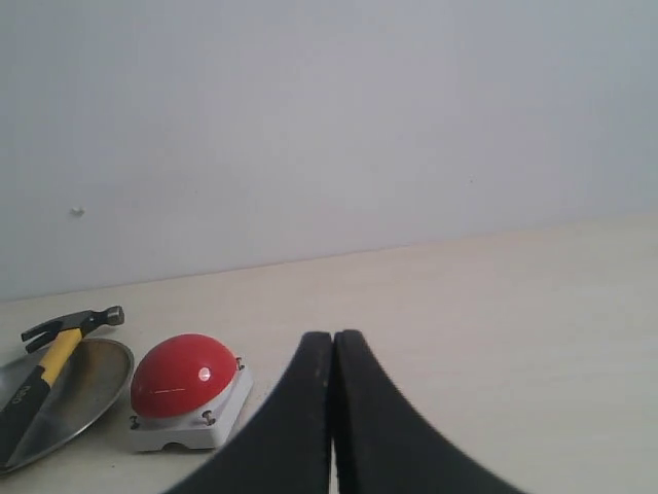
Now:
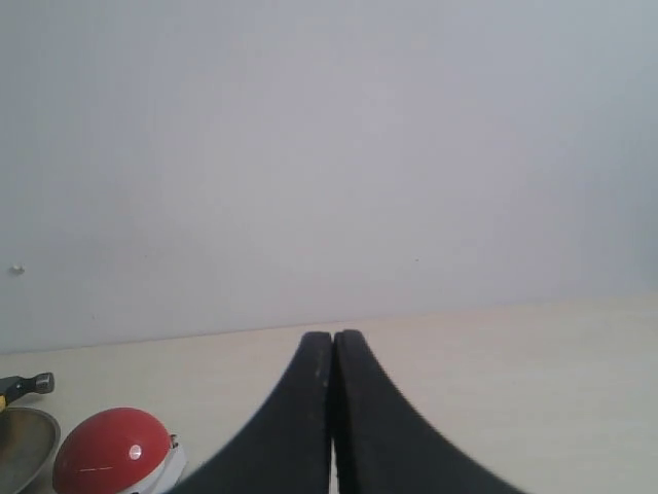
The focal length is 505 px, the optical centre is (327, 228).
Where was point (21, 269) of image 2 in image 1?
[80, 210]
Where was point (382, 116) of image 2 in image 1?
[429, 23]
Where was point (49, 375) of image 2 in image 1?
[119, 308]
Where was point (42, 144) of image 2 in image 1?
[83, 84]
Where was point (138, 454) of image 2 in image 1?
[207, 376]
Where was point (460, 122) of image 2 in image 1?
[516, 22]
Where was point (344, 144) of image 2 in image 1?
[389, 58]
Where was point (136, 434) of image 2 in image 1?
[203, 359]
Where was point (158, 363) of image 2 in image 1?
[218, 293]
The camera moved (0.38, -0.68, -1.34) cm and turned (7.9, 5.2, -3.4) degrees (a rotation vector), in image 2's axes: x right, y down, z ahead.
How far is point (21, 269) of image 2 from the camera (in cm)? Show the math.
Match in image 1: (80, 210)
Lens distortion: small
With the camera's turn undone = (80, 210) rotated by (-7.9, -5.2, 3.4) degrees = (19, 264)
Shift in y = 264 − 269 = -5 px, too small to triangulate
Depth by eye ≈ 70.5 cm
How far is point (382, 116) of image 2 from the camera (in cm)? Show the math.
Match in image 1: (429, 23)
Lens distortion: small
With the camera's turn undone = (429, 23) rotated by (-7.9, -5.2, 3.4) degrees = (388, 107)
Shift in y = 107 − 116 = -9 px, too small to triangulate
Depth by eye ≈ 63.7 cm
